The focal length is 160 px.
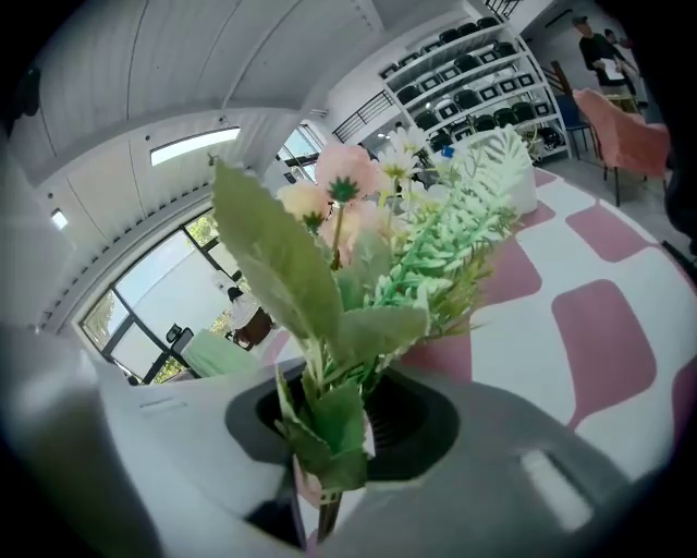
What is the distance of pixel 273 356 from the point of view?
255 millimetres

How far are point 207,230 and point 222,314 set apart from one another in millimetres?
1746

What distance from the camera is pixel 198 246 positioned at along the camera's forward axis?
8.335ft

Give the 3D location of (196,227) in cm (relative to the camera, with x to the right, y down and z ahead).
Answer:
(-297.0, -97.7, 257.2)

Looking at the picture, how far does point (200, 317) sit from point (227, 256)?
4.359 ft

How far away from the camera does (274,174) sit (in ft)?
12.495

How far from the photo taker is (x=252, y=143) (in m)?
2.443

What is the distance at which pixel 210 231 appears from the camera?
2786 mm

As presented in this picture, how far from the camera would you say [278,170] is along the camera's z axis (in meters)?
3.909

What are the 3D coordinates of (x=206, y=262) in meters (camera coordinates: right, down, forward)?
(-2.726, -0.270, 2.685)

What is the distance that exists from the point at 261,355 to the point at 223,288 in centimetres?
275.6

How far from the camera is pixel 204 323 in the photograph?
2.515 m

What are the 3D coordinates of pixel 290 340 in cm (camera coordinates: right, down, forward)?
(-9.4, 11.2, 26.6)

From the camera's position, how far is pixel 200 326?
245.7cm

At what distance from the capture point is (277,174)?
3862mm
